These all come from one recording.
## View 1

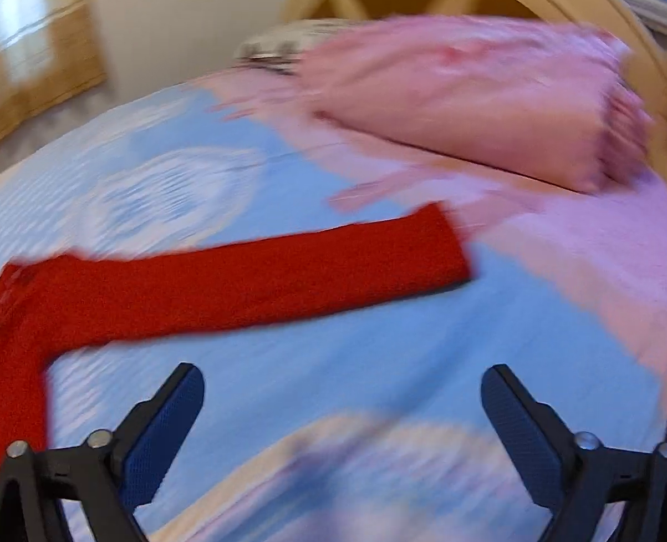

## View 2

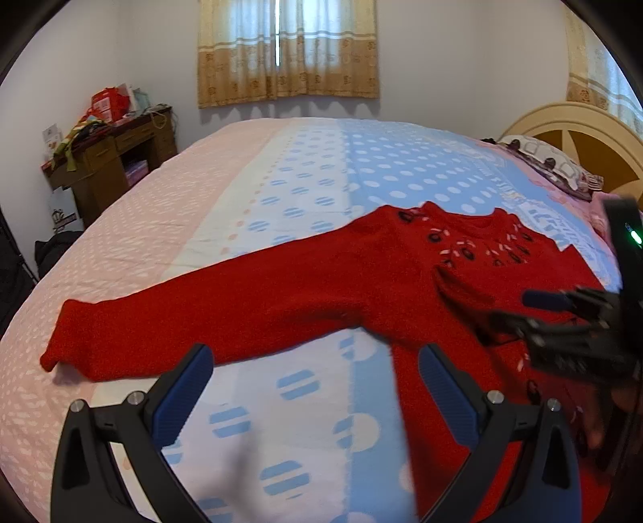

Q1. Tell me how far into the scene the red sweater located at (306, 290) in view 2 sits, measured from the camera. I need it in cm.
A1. 23.4 cm

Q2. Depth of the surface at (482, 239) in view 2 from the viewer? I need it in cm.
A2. 30.7 cm

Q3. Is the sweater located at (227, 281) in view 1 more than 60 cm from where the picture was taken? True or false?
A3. false

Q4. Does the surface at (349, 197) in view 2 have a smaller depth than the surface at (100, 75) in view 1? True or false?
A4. true

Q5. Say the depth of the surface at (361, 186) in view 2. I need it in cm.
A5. 41.6 cm

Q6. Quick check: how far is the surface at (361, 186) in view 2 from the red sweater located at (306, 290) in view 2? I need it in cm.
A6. 26.8 cm

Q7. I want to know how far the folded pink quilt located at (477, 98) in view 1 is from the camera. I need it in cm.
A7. 35.8 cm

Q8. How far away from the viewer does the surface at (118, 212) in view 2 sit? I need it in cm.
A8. 38.4 cm

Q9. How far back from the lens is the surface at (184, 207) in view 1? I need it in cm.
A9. 39.8 cm

